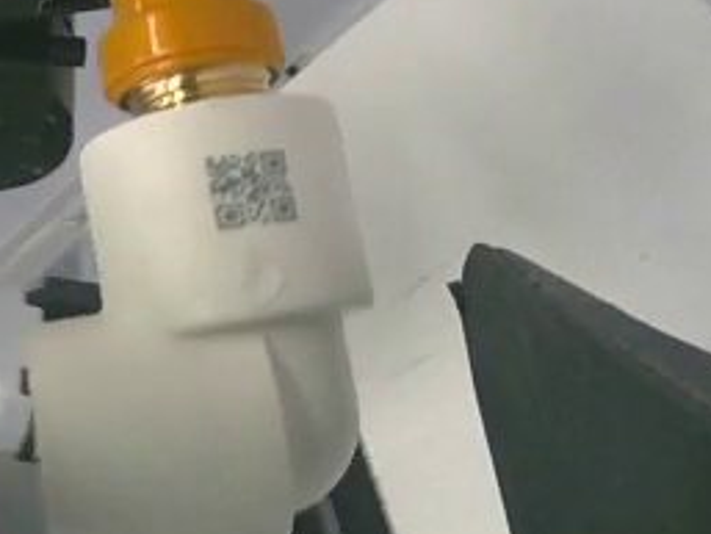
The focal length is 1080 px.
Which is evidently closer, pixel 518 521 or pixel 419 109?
pixel 518 521

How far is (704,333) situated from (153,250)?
0.378 m

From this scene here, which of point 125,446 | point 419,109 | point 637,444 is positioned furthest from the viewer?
point 419,109

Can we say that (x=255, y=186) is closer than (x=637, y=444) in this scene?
No

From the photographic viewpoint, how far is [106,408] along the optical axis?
0.131 metres

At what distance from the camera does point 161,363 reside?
13.3 centimetres

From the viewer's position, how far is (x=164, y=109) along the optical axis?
146 mm

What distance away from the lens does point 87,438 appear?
0.130 m

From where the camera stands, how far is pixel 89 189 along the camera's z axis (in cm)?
14.6

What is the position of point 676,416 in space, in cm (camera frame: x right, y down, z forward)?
(2.6, 1.2, 9.8)

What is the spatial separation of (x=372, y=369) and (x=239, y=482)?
0.441m

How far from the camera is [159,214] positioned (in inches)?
5.37

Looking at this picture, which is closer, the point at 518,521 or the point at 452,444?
the point at 518,521

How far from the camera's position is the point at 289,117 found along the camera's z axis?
143 mm

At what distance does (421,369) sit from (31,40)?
29.4 cm

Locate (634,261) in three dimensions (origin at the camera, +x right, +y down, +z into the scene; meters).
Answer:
(0.121, -0.004, 0.509)

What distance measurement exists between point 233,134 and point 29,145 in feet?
0.742

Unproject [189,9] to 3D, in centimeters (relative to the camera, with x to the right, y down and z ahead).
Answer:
(-2.3, -3.6, 14.6)

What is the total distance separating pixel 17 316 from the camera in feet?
1.593

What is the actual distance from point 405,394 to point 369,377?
2.6 centimetres

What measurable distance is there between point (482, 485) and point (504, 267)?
378 mm

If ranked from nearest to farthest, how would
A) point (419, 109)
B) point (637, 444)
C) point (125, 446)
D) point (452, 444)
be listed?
point (637, 444) < point (125, 446) < point (452, 444) < point (419, 109)

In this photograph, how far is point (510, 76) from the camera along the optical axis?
1.979 feet
